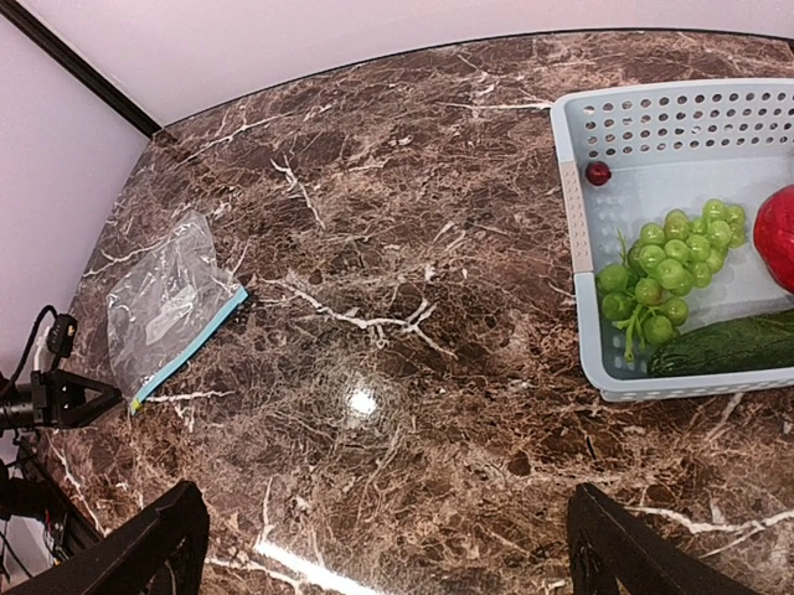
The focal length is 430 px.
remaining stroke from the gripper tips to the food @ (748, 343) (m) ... 0.095
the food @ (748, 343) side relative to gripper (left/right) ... right
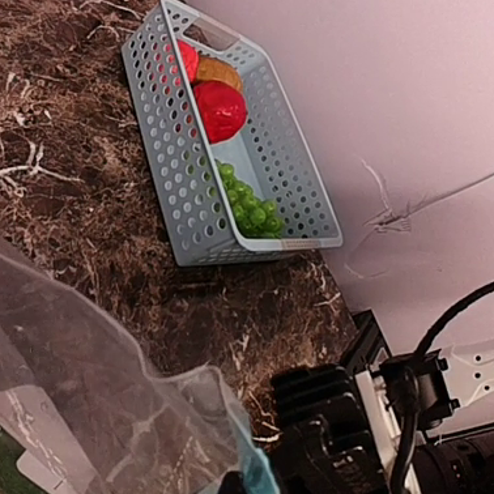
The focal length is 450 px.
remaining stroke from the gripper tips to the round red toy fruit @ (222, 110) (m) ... 0.418
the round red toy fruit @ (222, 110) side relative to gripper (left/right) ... left
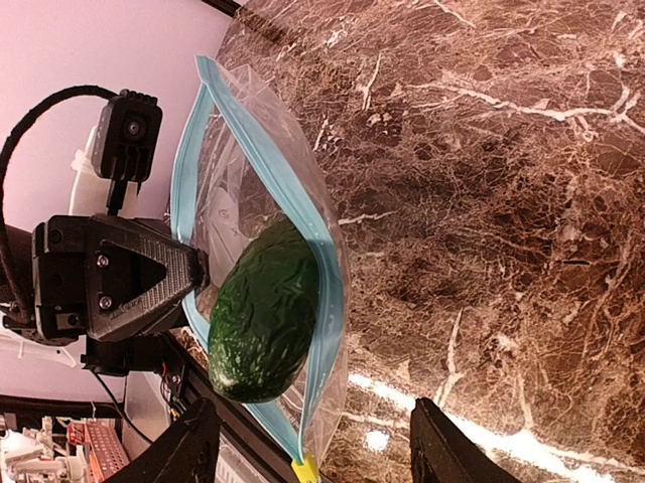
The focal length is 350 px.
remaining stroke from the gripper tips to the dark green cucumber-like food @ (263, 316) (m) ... 0.026
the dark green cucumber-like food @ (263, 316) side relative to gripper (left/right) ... left
